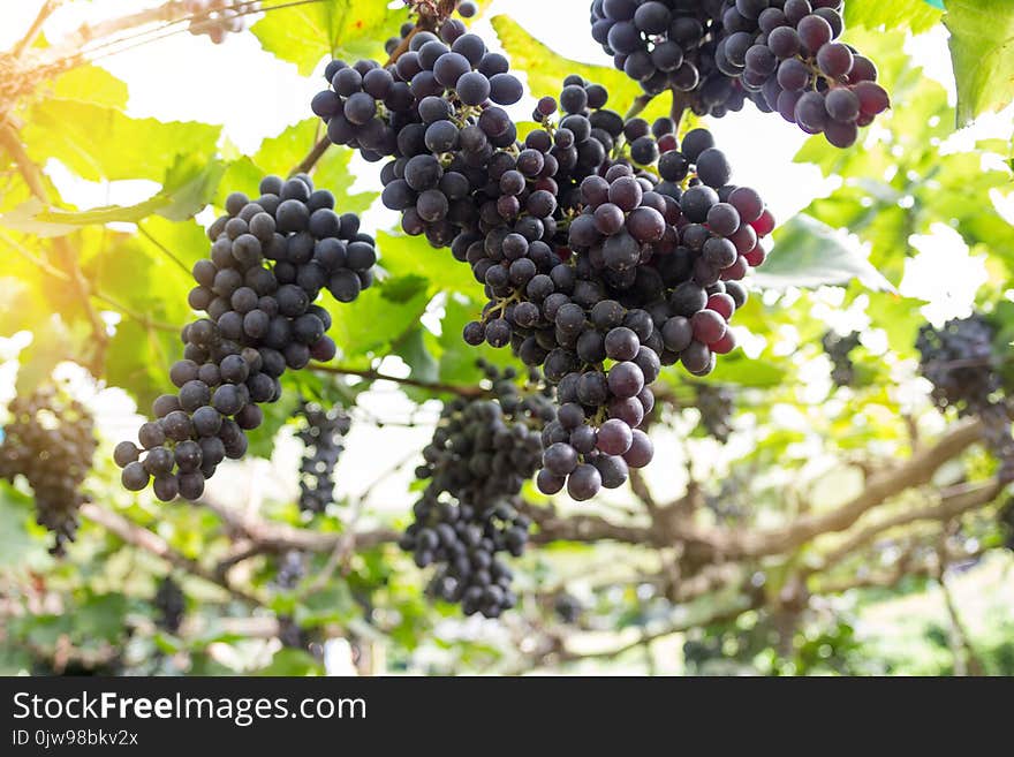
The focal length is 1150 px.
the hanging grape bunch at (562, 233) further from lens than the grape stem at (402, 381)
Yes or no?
no

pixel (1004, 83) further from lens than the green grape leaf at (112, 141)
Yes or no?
no

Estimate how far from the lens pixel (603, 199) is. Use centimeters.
51.5 cm

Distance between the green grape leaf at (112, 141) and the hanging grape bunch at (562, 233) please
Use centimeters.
34.8 cm

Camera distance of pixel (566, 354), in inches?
20.6 in

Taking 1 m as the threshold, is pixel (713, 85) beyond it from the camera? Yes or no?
no

